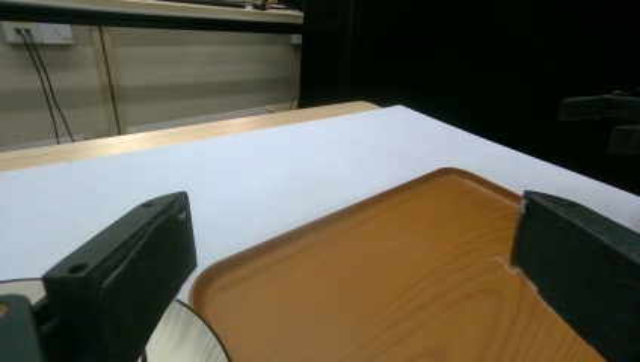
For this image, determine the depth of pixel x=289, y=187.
36.2 cm
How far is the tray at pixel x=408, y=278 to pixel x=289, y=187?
16.1 cm
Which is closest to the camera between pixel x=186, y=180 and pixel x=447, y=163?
Pixel x=186, y=180
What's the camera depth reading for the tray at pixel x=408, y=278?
26.2 cm
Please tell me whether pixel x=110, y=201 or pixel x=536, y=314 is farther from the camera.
Pixel x=110, y=201
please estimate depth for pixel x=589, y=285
6.8 cm
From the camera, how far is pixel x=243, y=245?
27.5 cm
